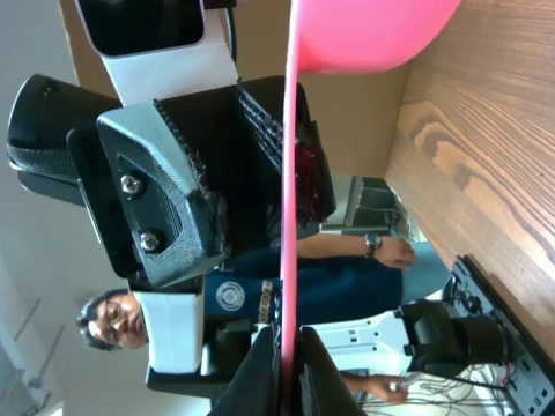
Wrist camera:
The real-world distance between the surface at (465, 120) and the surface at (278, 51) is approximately 40.9cm.
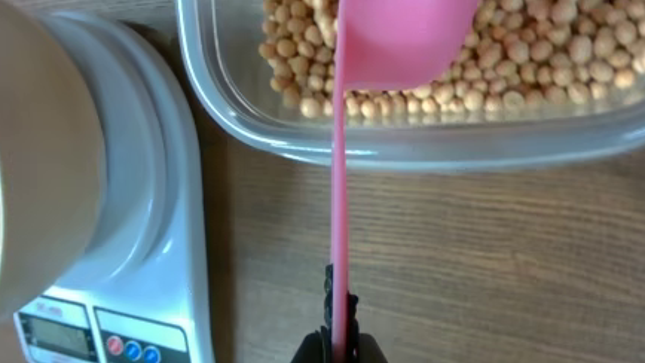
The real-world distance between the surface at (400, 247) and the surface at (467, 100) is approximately 8.2cm.
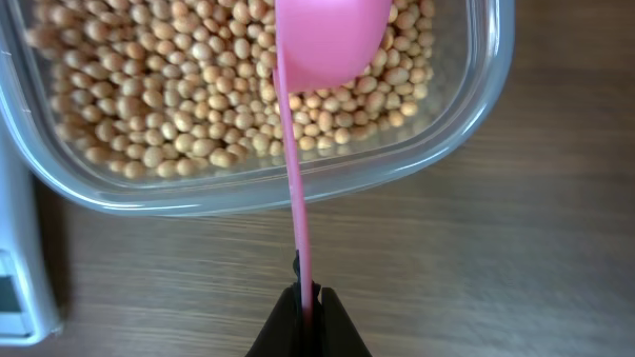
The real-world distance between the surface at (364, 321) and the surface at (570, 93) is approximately 15.7cm.
